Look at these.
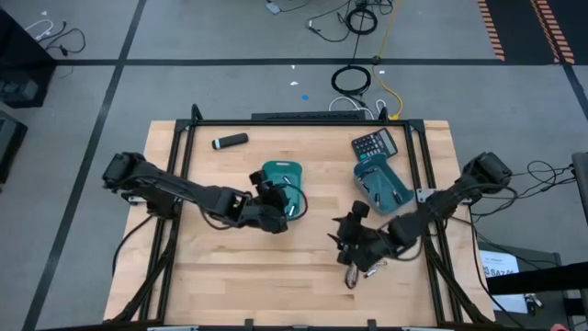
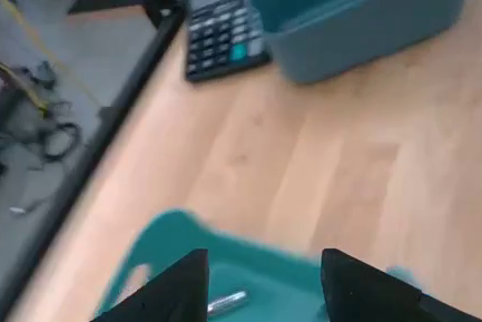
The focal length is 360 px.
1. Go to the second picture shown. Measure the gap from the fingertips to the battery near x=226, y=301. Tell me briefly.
My estimate: 19.8 cm.
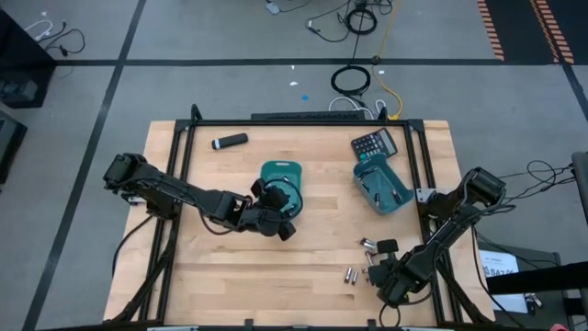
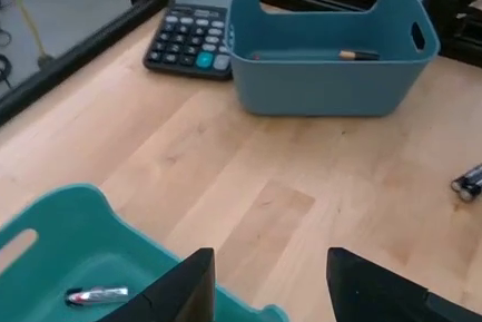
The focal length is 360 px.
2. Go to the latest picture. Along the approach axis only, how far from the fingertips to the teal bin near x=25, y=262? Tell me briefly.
About 13.2 cm along the axis.
